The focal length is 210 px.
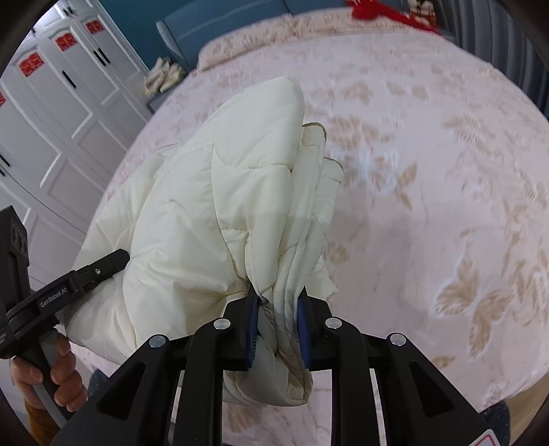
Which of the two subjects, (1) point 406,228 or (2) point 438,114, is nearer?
(1) point 406,228

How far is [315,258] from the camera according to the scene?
0.361 feet

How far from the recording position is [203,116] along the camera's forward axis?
0.58 meters

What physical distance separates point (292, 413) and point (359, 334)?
188 millimetres

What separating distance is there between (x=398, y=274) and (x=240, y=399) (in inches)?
7.75

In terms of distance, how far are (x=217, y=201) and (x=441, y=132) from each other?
39.7cm

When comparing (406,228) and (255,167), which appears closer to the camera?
(255,167)

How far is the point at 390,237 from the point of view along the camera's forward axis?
226mm

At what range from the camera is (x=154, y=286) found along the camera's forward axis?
109 millimetres

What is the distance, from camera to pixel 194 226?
0.384 ft

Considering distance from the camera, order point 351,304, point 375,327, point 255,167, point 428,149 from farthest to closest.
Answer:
point 428,149
point 351,304
point 375,327
point 255,167

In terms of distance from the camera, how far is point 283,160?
0.11 m

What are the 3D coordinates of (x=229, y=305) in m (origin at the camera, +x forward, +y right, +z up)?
(0.092, -0.021, -0.034)

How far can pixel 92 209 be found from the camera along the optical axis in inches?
38.85

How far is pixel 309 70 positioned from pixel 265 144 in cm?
62.1

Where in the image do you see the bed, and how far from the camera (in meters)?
[429, 171], 0.243 meters

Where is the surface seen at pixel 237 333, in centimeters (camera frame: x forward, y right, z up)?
(7.4, -1.5, -3.9)

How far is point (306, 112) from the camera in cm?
40.0

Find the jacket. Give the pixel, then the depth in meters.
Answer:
[205, 206], 0.119 meters
